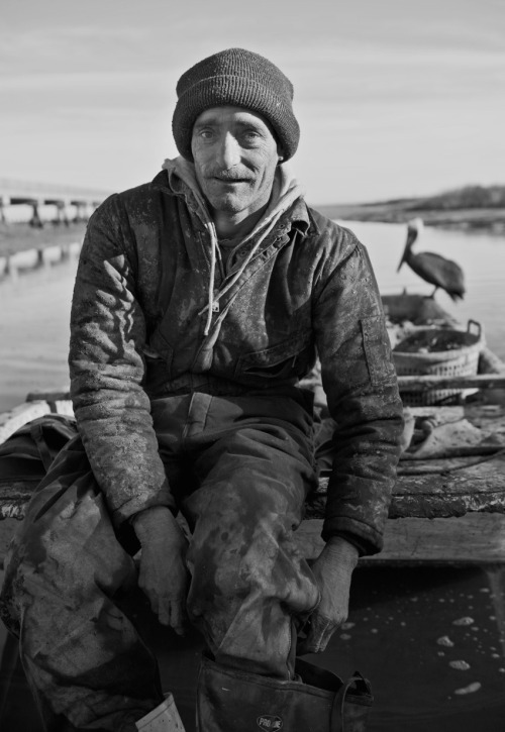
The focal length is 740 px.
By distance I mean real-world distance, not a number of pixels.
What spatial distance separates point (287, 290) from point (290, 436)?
0.44m

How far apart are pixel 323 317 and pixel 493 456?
1117mm

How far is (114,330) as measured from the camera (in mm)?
2197

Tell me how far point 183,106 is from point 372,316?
848 mm

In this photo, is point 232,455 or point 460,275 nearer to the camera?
point 232,455

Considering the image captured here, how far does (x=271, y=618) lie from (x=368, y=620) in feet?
3.87

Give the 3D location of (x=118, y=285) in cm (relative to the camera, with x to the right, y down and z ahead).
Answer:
(-40, -24, 221)

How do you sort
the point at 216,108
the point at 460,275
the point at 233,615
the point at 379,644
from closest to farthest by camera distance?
the point at 233,615, the point at 216,108, the point at 379,644, the point at 460,275

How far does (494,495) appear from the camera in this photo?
2.56m

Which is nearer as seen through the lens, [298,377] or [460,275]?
[298,377]

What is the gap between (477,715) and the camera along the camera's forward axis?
7.36 feet

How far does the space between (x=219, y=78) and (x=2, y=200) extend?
44852 mm

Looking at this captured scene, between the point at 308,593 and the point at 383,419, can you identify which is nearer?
the point at 308,593

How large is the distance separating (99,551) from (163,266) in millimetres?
875

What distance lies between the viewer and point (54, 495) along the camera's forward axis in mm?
1980

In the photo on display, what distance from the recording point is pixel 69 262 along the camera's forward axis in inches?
901

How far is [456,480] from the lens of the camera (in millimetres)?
2658

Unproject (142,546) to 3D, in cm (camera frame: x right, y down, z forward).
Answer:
(-28, 47, 192)

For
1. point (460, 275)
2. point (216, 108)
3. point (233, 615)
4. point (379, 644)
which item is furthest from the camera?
point (460, 275)

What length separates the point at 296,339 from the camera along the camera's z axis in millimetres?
2322

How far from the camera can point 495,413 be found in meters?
4.55

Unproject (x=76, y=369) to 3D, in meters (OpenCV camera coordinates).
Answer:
(-0.51, 0.01, 2.14)

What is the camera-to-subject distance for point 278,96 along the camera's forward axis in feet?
7.21
